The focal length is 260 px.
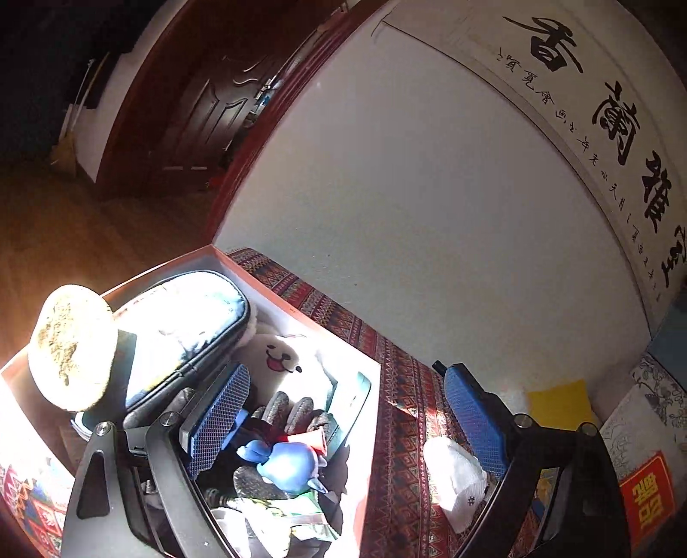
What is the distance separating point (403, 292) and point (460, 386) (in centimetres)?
71.9

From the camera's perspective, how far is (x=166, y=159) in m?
1.180

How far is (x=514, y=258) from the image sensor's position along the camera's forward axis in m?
0.698

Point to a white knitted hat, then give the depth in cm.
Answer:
(457, 481), 37.6 cm

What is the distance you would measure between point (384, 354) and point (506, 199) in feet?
1.878

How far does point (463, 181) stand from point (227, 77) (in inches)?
58.75

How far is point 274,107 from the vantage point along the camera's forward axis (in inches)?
25.50

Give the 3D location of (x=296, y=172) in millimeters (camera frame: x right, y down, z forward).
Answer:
(-138, -343, 724)

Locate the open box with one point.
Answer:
(298, 318)

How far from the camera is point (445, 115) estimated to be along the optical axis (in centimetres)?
59.2

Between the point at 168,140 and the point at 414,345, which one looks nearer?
the point at 414,345

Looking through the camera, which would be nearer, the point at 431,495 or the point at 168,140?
the point at 431,495

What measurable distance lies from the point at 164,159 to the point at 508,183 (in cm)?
169.7

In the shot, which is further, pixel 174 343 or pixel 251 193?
pixel 251 193

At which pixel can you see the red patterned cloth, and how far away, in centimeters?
(404, 429), 48.1 centimeters

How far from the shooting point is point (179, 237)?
1.168m

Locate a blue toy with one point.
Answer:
(288,466)

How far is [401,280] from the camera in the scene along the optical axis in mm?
787

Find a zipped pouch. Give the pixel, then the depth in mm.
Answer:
(189,326), 204 mm

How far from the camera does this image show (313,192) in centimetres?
73.8

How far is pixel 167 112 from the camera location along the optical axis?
0.930 m

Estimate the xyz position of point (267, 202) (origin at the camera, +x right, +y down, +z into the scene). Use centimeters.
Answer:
(-23.7, -26.7, 77.0)
